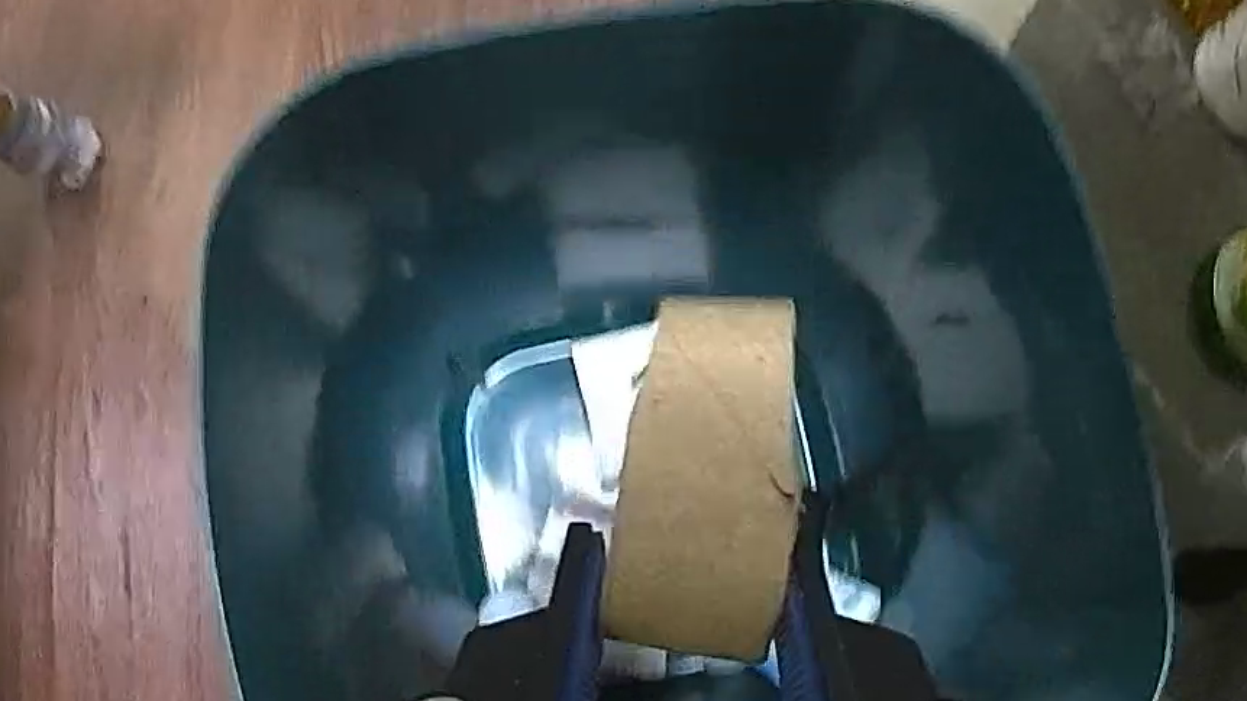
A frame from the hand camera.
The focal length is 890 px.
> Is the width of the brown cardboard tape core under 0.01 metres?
No.
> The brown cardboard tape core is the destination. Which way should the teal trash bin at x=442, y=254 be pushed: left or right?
Right.
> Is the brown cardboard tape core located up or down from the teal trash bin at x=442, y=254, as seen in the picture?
Down.
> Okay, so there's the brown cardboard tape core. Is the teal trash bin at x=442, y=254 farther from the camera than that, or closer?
Farther.
